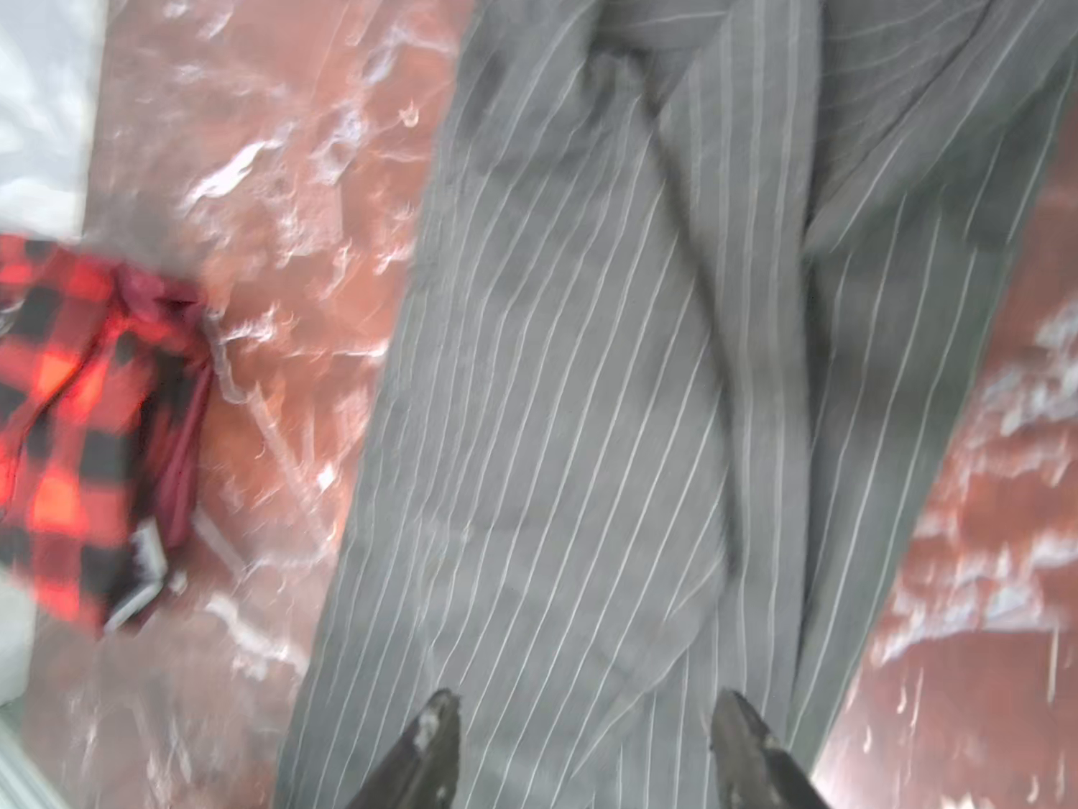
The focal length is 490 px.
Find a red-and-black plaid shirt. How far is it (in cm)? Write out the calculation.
Location: (66, 434)
Endpoints: (59, 618), (80, 250)
Span in pixels = sqrt((80 - 59)^2 + (618 - 250)^2) = 369 px
Physical span: about 23.5 cm
Distance = focal length * physical span / span in pixels = 490 * 23.5 / 369 = 31.2 cm
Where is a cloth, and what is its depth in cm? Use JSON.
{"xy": [579, 412], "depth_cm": 19.4}
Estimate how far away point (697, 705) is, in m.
0.189
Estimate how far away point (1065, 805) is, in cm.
15.2
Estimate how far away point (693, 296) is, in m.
0.176
